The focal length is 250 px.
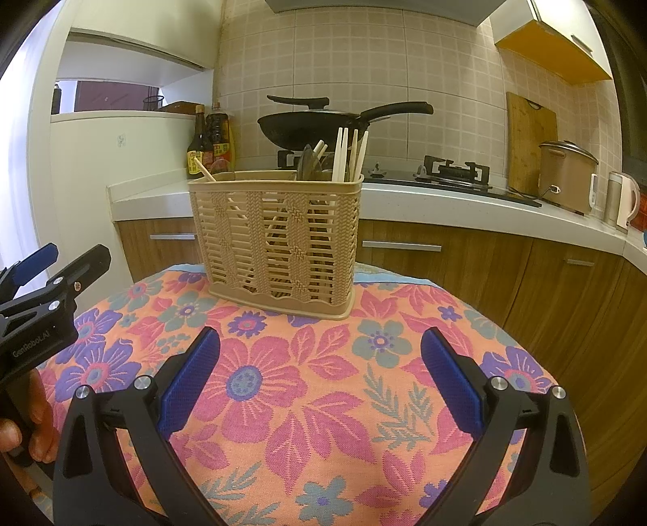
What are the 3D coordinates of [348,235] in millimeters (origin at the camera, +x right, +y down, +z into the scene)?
(23, -25, 222)

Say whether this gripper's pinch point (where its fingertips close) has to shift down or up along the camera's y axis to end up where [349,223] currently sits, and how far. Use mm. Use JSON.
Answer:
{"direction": "up", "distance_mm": 71}

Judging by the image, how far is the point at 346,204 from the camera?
0.677 ft

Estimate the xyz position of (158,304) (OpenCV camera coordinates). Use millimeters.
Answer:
(-215, 54, 271)

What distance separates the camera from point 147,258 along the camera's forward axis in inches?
20.49

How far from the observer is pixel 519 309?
0.447 metres

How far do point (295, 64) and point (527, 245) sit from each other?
1.003 m

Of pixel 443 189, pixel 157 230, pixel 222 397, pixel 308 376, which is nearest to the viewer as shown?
pixel 222 397

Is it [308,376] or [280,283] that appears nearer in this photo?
[308,376]

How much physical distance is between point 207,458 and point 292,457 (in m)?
0.060

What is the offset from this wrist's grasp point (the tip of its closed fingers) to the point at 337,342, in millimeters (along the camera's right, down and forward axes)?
(14, 40, 103)

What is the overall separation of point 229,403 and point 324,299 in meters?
0.141

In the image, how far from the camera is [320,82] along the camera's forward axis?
0.786 meters

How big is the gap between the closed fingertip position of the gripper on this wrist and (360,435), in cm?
9.0

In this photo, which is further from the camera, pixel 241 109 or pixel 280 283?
pixel 241 109

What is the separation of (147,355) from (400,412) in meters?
0.242

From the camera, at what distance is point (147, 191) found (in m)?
0.545

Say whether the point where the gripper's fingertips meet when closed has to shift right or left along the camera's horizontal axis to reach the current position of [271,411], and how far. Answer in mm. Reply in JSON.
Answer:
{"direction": "left", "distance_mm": 40}

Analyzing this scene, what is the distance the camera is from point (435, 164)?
0.658 metres

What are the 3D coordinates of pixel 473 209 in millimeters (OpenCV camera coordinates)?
(258, -91, 362)

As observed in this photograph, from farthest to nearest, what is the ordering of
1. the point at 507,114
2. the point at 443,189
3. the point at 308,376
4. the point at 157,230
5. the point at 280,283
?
the point at 507,114, the point at 157,230, the point at 443,189, the point at 280,283, the point at 308,376

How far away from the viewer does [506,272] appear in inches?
16.42

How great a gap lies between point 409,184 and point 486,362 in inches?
14.16

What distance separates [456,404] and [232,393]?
171 mm

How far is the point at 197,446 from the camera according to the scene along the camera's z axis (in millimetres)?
124

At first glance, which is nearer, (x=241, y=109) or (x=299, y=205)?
(x=299, y=205)

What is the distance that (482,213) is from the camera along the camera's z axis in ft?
1.187
